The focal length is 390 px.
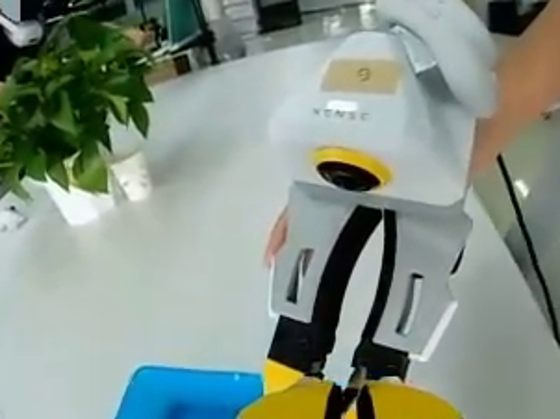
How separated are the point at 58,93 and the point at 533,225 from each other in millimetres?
621

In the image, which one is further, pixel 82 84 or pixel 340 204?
pixel 82 84

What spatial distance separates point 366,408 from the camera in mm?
99

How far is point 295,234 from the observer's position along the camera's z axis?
18.7 cm

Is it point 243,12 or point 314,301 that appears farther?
point 243,12

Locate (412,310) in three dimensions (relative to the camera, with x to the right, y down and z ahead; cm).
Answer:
(5.4, 4.2, 15.2)

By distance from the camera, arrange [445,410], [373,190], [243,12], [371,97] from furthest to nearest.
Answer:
[243,12], [373,190], [371,97], [445,410]

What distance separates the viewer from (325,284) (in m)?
0.173

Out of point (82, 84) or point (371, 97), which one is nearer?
point (371, 97)

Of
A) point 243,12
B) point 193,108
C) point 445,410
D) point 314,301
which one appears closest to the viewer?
point 445,410

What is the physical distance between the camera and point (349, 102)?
11.6 cm

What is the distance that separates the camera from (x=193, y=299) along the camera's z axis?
0.415 metres

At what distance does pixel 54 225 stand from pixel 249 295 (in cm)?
51.9

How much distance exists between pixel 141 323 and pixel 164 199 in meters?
0.284

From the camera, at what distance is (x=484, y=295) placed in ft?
1.011

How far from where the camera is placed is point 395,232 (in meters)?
0.165

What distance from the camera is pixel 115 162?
0.625 m

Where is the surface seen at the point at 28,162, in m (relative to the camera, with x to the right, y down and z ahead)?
(-0.381, -0.068, 0.498)

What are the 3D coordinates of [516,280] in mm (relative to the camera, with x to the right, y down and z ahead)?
(215, 68, 310)

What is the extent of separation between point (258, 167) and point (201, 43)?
1.315 meters

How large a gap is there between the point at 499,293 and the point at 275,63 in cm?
126.8

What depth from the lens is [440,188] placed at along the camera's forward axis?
0.432ft

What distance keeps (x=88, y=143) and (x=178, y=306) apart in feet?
1.004
